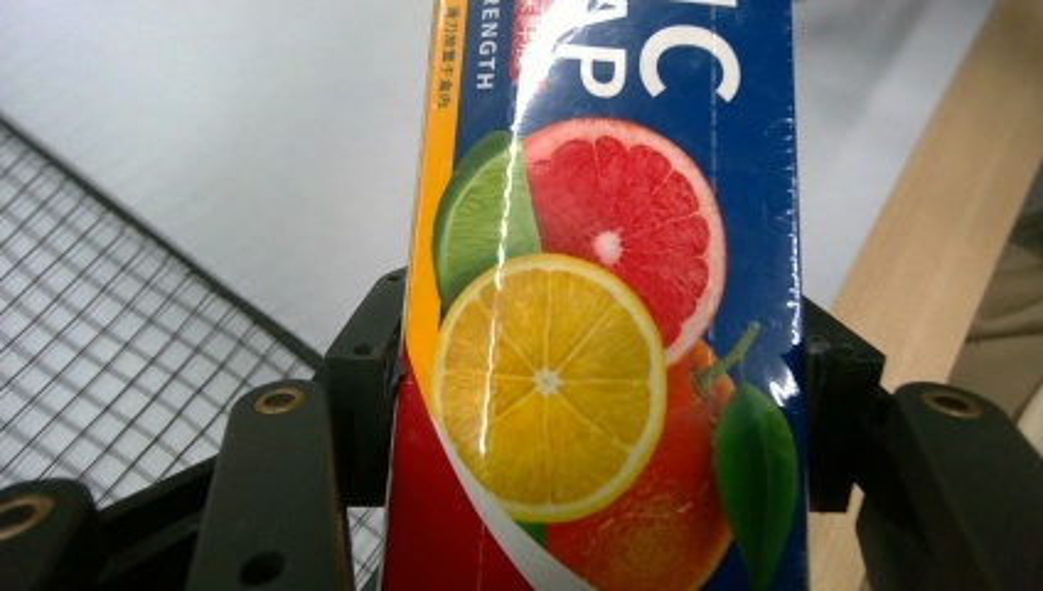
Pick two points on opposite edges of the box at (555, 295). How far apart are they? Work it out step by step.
Real size ~ 5.4 cm
Endpoints: (407, 295), (798, 295)
Apparent size = 798 - 407 = 391 px
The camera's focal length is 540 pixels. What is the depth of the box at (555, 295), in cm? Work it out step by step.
Distance = focal length * real size / apparent size = 540 * 5.4 / 391 = 7.5 cm
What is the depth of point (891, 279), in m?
0.284
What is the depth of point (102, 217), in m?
0.252
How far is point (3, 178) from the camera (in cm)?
25.5
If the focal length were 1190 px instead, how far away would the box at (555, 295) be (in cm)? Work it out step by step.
Distance = focal length * real size / apparent size = 1190 * 5.4 / 391 = 16.4 cm
